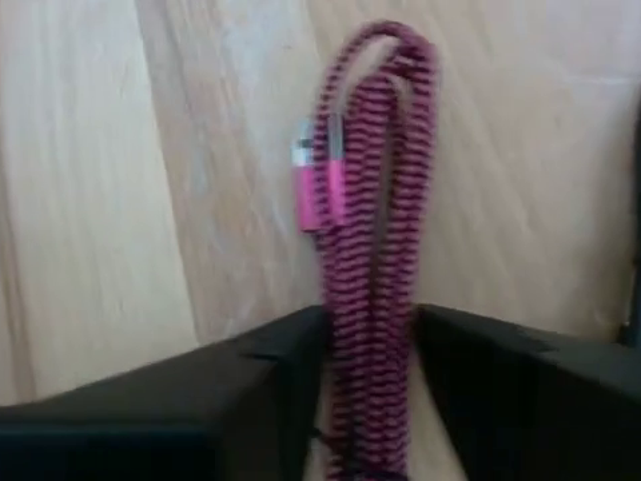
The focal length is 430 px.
camera-to-point <465, 60> distance: 11.2 centimetres
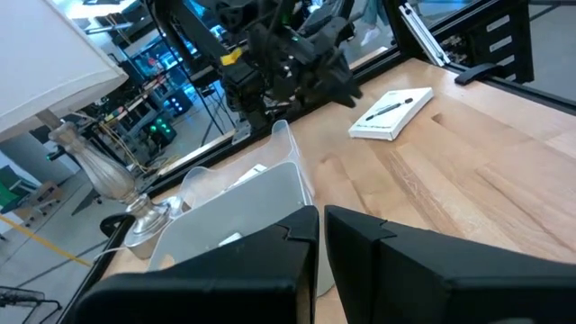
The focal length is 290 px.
camera-to-point <460, 216> distance: 26.8 centimetres
